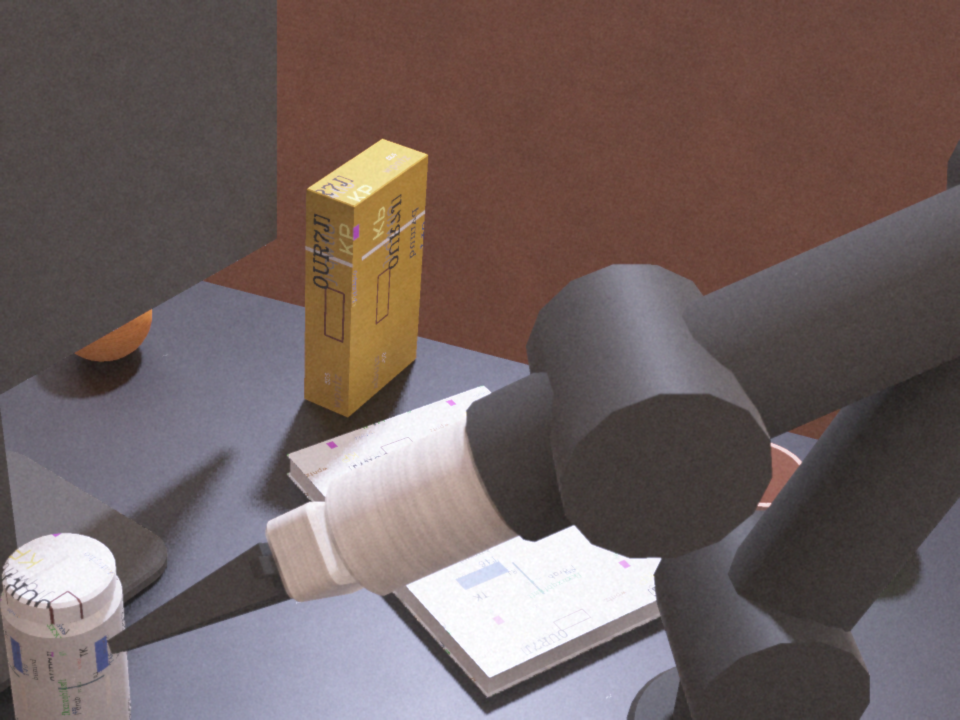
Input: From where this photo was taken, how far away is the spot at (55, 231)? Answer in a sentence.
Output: It's 0.92 m away.
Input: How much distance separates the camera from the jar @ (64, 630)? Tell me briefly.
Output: Estimated at 0.82 m.
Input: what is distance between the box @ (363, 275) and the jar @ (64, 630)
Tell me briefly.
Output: Roughly 0.36 m.
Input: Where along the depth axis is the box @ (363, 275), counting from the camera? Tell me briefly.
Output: Estimated at 1.09 m.
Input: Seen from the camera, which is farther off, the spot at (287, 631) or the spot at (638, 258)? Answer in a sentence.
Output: The spot at (638, 258) is the more distant one.
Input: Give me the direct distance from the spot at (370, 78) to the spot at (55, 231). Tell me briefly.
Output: Around 0.67 m, point to point.
